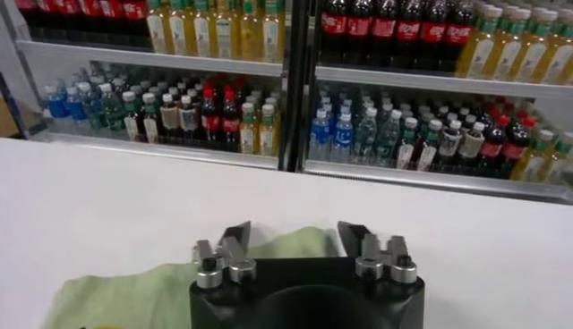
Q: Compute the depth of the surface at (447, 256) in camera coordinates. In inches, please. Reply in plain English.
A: That's 8in.
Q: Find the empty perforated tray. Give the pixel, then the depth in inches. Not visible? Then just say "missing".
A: missing
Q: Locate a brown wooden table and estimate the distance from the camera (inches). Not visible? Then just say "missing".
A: missing
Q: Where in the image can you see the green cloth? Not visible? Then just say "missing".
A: (295, 242)
